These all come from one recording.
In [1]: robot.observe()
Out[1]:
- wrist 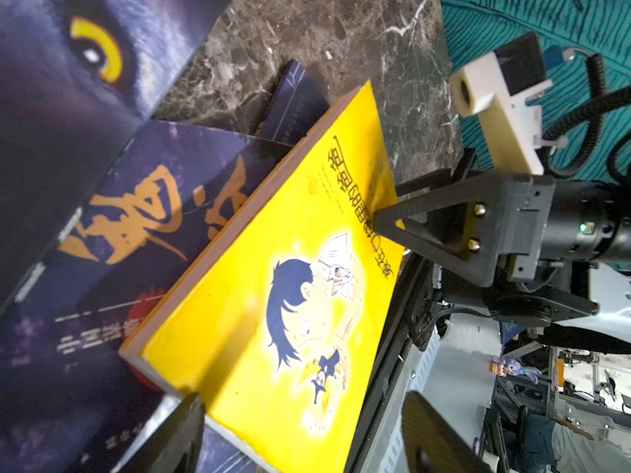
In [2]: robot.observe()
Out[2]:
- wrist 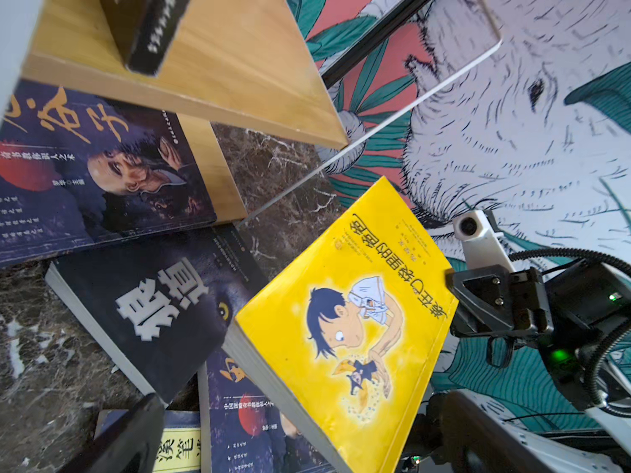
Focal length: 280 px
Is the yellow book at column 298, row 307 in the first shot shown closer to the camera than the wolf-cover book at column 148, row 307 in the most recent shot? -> Yes
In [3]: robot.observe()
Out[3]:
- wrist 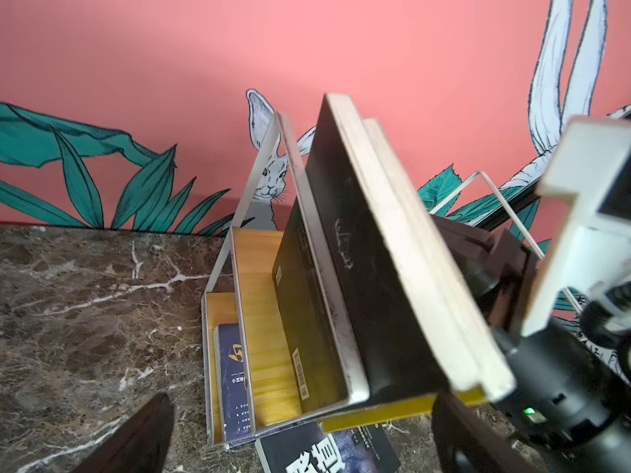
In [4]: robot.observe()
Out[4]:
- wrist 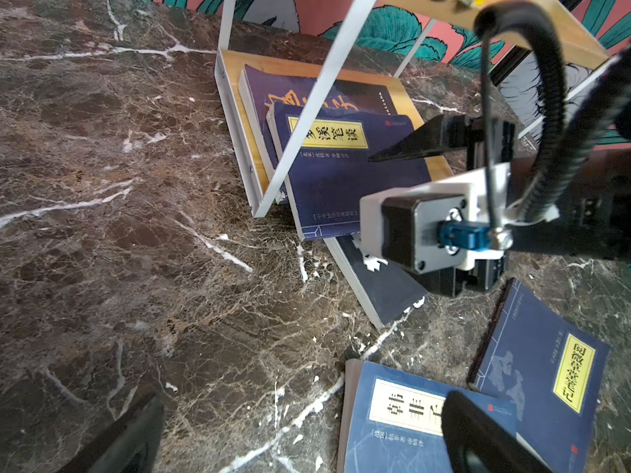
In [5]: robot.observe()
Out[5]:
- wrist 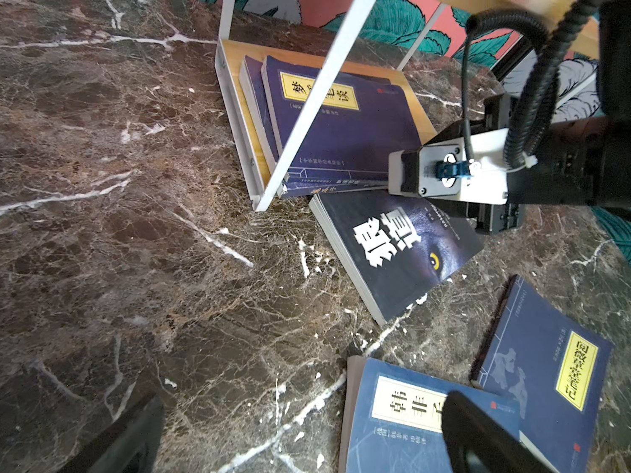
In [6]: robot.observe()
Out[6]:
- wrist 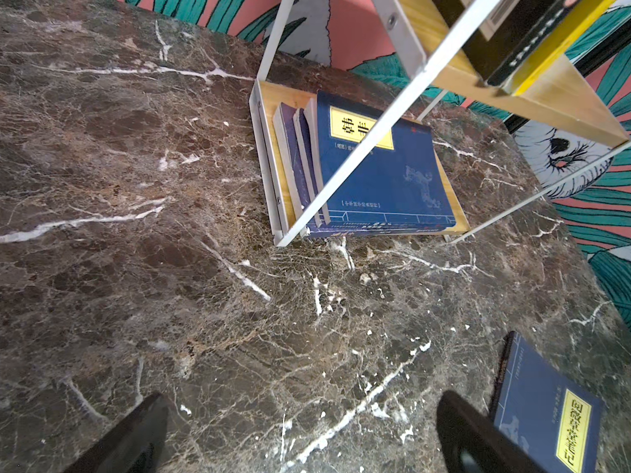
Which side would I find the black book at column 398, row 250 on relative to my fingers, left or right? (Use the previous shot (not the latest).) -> Right
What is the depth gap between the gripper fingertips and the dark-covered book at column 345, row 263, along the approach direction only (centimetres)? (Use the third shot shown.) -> Approx. 7.6 cm
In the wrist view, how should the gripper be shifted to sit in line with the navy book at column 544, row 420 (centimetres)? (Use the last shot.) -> Right: 30.2 cm / down: 24.8 cm
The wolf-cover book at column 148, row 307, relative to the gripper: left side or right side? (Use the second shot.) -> Left
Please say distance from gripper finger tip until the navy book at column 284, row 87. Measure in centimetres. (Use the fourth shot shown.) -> Approx. 31.0 cm
